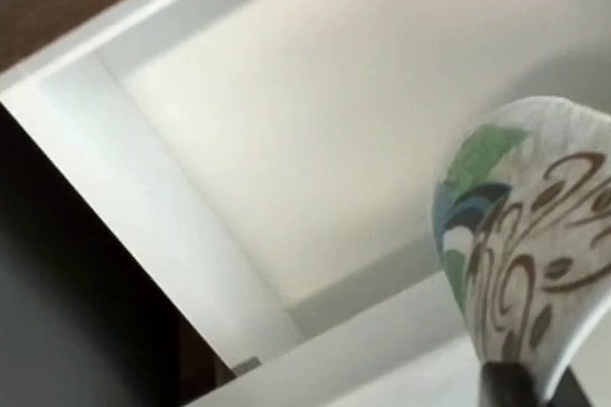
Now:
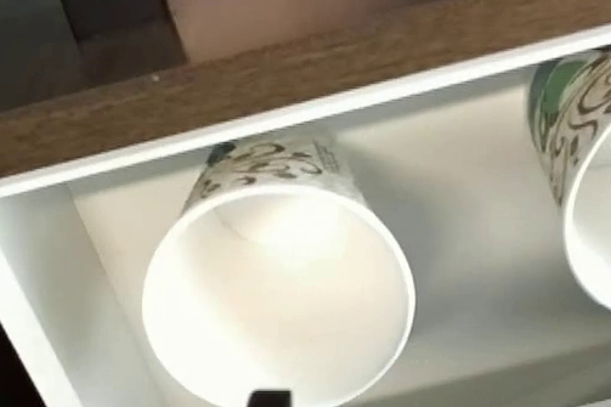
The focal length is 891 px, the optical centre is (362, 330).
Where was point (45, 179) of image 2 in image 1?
[93, 41]
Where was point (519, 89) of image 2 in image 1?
out of view
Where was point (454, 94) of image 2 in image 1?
out of view
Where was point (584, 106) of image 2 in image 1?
out of view
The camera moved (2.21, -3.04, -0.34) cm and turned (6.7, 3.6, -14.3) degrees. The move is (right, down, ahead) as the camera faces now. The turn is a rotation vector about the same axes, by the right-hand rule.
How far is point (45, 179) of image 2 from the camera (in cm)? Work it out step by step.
Match in image 1: (93, 41)
Lens distortion: small
Corrected for the turn = (93, 41) rotated by (-6.7, -3.6, 14.3) degrees = (108, 85)
Disparity in y = 85 - 179 = -94 px
Pixels from centre = 85 - 330 = -245 px
Depth = (focal length * move down - pixels from centre * move ahead) / disparity = (891 * (-3.04) - (-245) * (-0.34)) / (-94) = (-2708.64 - 83.3) / (-94) = -2791.94 / (-94) = 29.7 cm
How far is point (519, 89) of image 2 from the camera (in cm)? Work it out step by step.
Match in image 1: out of view, so can't triangulate
Depth: about 37.4 cm
